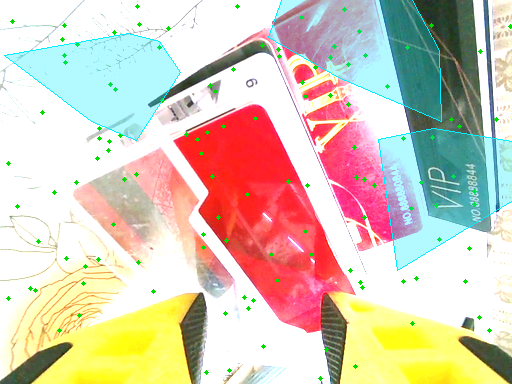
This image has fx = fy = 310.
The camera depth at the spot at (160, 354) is 2.3 in.
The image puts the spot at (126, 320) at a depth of 2.8 in.
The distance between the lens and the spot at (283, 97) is 2.8 in.
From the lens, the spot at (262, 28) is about 2.9 in away.
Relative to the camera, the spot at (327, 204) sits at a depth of 3.3 in.
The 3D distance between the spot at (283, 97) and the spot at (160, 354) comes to 2.3 in.
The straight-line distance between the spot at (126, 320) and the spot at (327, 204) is 2.3 in.
